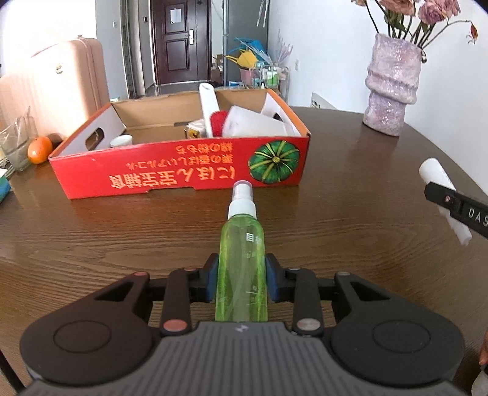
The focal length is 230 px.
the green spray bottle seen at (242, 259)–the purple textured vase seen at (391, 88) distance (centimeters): 50.2
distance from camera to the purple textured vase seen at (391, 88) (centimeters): 37.7
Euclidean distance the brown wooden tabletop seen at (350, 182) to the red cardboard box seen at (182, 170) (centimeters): 22.6
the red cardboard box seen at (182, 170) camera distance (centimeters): 25.1
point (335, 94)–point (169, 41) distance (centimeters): 402.3
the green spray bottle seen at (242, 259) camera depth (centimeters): 12.7
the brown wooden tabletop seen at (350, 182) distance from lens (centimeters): 29.9
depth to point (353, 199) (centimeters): 27.0
